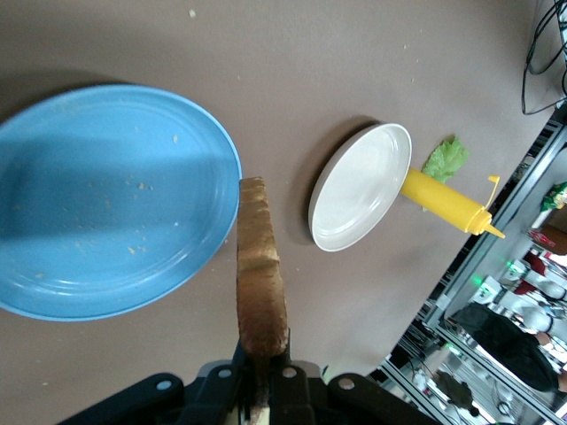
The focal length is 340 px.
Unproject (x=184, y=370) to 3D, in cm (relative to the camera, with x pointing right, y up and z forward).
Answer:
(-13.8, -21.1, 46.5)

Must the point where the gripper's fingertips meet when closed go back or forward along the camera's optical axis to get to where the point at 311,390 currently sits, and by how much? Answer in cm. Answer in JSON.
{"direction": "back", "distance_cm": 5.0}

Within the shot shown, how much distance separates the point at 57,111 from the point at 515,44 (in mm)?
701

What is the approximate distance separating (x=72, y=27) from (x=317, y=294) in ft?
1.570

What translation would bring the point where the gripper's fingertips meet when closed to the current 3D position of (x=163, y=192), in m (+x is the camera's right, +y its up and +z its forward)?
(-0.095, 0.082, 0.129)

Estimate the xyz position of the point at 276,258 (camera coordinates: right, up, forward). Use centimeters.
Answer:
(-0.4, -1.8, 14.8)

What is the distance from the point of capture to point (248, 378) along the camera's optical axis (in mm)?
126

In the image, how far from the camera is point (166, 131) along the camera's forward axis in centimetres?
26.2

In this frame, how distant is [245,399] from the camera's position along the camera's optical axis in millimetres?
124

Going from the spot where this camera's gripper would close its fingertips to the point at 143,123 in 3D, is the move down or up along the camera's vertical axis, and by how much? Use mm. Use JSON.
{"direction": "up", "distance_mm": 129}

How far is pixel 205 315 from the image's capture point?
0.433 m

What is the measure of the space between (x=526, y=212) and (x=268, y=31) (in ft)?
4.637

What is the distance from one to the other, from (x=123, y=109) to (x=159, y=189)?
7.6 centimetres

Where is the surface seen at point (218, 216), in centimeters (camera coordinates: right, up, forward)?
(-6.7, 0.0, 33.7)

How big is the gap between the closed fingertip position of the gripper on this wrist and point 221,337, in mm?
344

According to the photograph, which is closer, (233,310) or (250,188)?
(250,188)

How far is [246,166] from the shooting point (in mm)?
347

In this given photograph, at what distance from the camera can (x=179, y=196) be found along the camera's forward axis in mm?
305

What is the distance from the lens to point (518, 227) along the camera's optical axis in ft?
4.467

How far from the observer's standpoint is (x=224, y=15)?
258 mm

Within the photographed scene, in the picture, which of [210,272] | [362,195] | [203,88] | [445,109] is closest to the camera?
[203,88]

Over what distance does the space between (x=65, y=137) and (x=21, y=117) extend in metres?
0.026

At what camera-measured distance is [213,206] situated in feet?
1.084

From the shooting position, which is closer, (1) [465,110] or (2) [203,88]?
(2) [203,88]

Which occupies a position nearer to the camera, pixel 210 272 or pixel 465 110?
pixel 210 272

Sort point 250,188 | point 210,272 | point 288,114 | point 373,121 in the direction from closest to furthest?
point 250,188 → point 288,114 → point 210,272 → point 373,121
